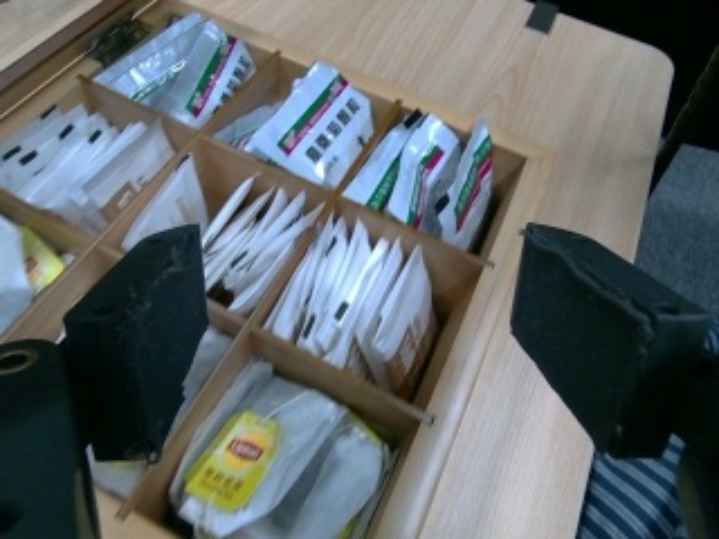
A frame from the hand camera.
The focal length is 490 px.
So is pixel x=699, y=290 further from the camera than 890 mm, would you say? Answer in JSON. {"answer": true}
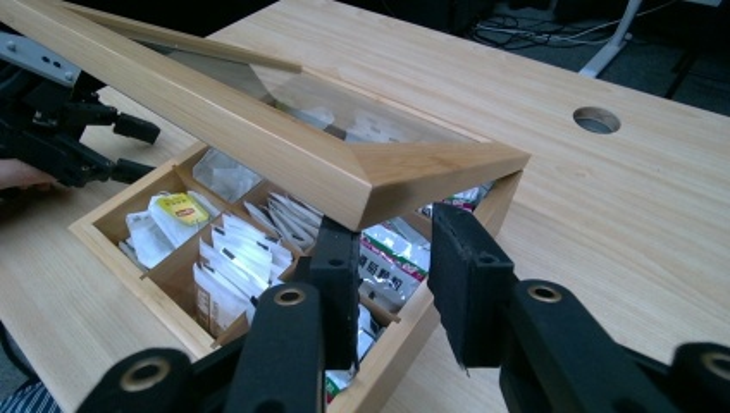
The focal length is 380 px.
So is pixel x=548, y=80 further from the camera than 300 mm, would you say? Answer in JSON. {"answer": true}
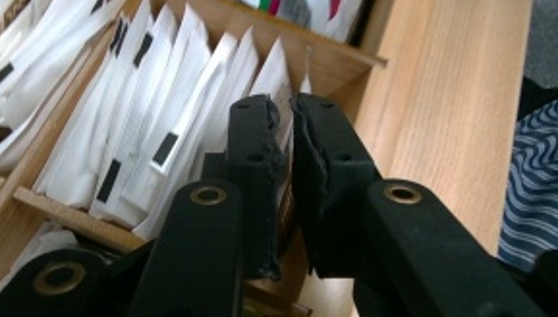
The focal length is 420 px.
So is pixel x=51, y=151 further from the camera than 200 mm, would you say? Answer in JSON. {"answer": false}
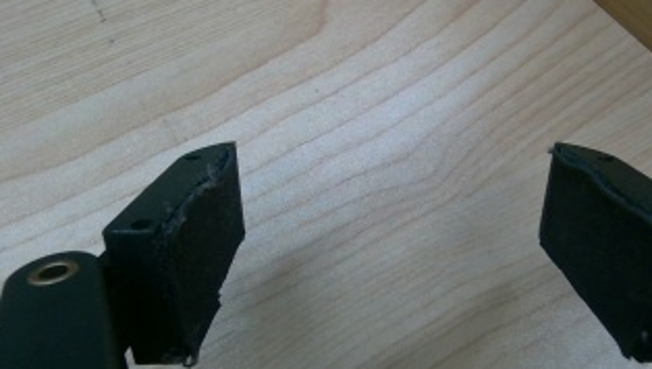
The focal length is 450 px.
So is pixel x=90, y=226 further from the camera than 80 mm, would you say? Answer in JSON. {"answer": true}
